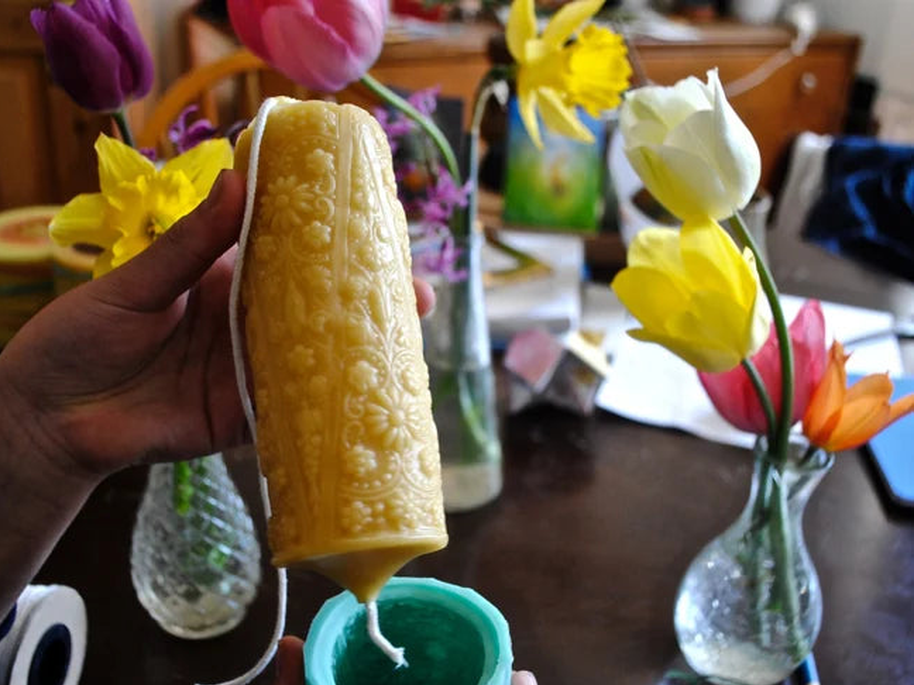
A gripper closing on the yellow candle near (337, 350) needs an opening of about 0.052 m.
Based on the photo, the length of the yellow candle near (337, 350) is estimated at 0.158 m.
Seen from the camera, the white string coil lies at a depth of 0.509 m.
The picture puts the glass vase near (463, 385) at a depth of 0.626 m.
